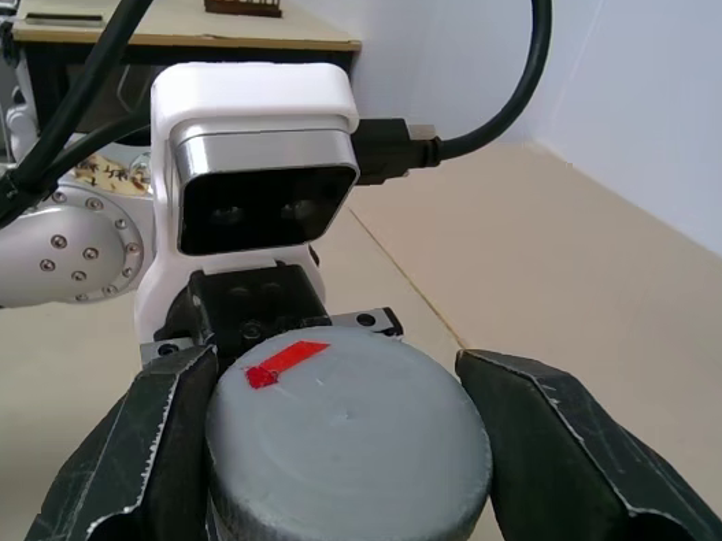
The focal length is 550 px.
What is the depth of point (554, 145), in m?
0.796
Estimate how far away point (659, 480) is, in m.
0.061
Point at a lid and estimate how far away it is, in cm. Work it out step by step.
Location: (345, 447)
Opposite edges: (207, 417), (477, 520)
Span in the image = √((477 − 207)² + (520 − 417)²) = 289 px
Real span ≈ 4.3 cm
Depth = focal length × real span ÷ span in the image = 550 × 4.3 ÷ 289 = 8.2 cm
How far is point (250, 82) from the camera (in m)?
0.124
